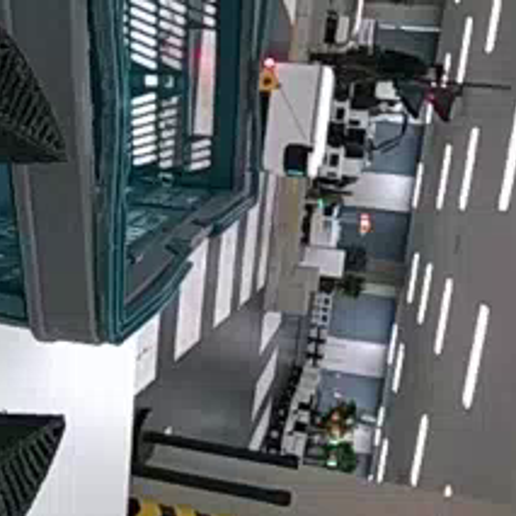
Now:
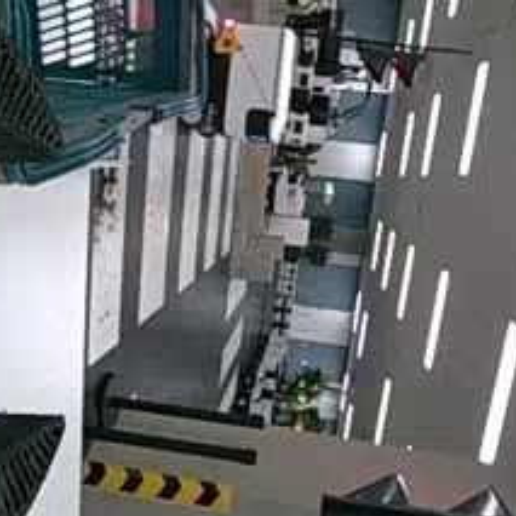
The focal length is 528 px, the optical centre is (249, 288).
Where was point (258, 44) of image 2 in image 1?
[296, 83]
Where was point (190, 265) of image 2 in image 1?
[226, 299]
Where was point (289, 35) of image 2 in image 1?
[327, 73]
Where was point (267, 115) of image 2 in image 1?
[305, 150]
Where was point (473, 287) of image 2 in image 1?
[515, 324]
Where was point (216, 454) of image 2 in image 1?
[251, 494]
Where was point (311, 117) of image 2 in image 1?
[347, 150]
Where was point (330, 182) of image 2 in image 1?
[366, 213]
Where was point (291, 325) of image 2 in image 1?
[325, 356]
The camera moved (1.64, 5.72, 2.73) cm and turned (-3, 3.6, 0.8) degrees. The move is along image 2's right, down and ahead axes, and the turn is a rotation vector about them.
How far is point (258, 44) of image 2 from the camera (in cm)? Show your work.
In image 1: (296, 83)
Lens distortion: small
With the camera's turn undone = (296, 83) rotated by (3, -3.6, -0.8) degrees = (260, 51)
Disparity in y = 51 − 44 = 7 px, too small to triangulate
Depth by eye ≈ 326.9 cm
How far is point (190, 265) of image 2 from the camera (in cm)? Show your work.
In image 1: (226, 299)
Lens distortion: small
With the camera's turn undone = (226, 299) rotated by (3, -3.6, -0.8) degrees = (193, 272)
Disparity in y = 272 − 265 = 7 px, too small to triangulate
Depth by eye ≈ 448.6 cm
